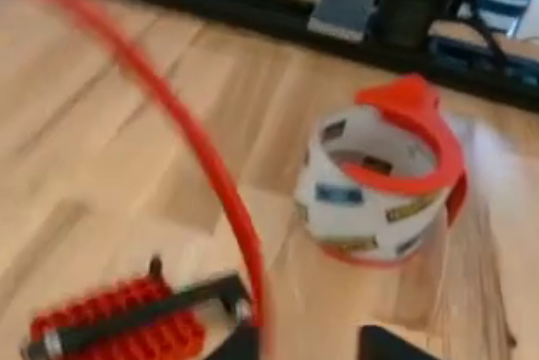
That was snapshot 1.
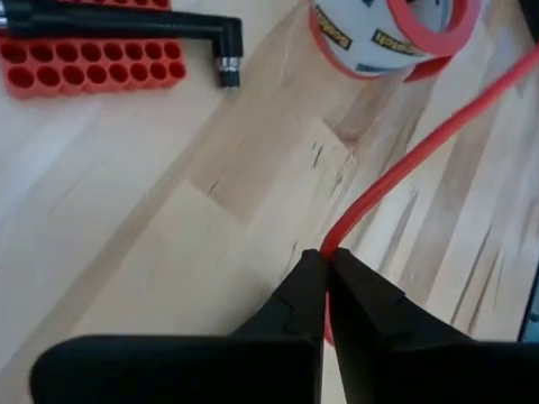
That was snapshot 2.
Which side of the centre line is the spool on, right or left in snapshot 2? Right
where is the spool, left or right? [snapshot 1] Right
